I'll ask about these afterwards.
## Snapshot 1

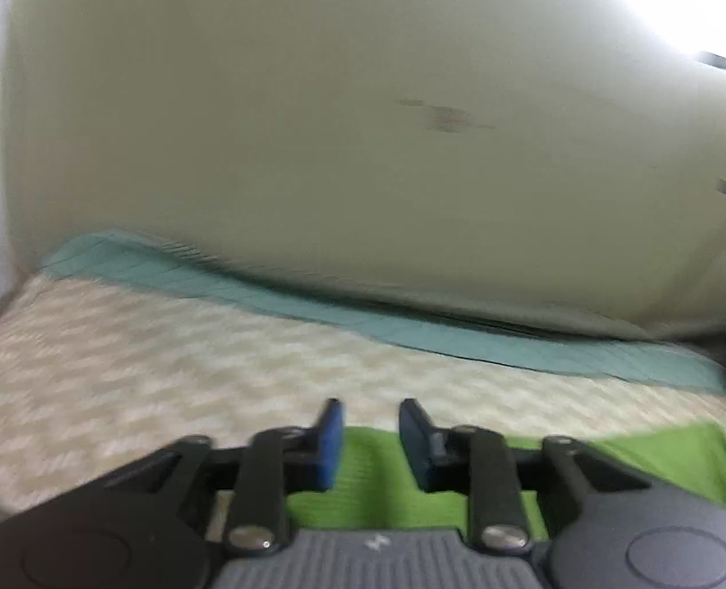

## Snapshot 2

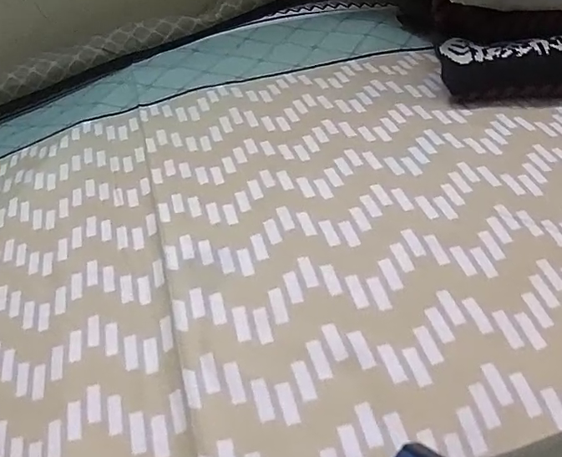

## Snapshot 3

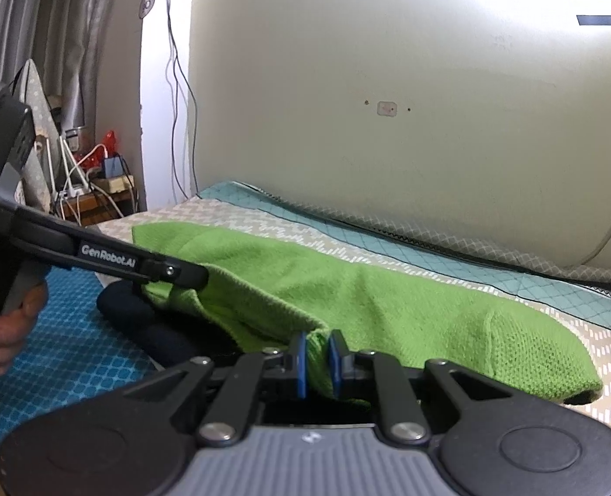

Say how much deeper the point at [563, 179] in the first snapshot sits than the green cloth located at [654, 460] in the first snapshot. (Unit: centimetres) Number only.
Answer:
19.8
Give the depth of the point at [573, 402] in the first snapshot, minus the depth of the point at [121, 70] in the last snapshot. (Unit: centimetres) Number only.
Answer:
-36.0
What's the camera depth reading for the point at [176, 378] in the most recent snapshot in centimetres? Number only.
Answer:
7.7
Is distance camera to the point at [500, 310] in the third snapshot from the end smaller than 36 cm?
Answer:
no
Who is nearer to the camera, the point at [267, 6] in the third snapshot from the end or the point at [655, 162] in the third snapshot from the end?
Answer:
point at [267, 6] in the third snapshot from the end
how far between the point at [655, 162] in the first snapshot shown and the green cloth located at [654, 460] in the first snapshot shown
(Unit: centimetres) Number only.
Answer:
35.7
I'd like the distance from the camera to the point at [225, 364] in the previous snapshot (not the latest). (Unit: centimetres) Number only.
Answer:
18.3
